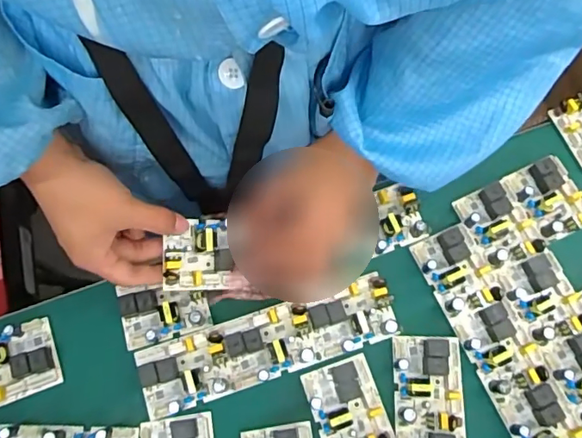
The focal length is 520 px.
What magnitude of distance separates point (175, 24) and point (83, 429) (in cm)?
37.3

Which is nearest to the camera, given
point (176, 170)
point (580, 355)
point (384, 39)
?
point (384, 39)

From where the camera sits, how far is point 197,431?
46.0cm

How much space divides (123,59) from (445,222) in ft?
1.151

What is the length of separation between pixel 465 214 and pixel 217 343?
0.276 meters

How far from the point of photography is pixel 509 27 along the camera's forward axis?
320 mm

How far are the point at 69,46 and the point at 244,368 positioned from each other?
1.002 feet

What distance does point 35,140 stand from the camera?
324 mm

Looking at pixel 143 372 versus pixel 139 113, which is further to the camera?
pixel 143 372

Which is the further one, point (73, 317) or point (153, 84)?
point (73, 317)

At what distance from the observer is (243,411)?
471 millimetres

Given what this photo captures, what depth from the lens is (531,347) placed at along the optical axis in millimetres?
487

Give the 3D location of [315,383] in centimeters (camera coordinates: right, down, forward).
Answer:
(2.2, 15.0, 47.7)

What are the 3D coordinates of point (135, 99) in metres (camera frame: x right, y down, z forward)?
(-0.105, -0.080, 0.353)

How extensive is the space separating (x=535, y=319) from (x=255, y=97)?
34.3 cm

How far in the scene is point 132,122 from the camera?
1.213 feet

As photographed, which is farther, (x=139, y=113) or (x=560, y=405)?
(x=560, y=405)

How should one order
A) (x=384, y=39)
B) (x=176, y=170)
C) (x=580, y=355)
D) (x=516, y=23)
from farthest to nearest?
(x=580, y=355)
(x=176, y=170)
(x=384, y=39)
(x=516, y=23)

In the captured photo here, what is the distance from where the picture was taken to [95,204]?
0.386 meters

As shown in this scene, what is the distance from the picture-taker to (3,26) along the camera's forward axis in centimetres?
33.3

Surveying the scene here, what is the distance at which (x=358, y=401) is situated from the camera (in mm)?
472

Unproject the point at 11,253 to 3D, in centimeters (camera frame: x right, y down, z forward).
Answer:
(-37.1, 4.5, 69.4)

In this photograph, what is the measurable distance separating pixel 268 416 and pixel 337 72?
0.304 m
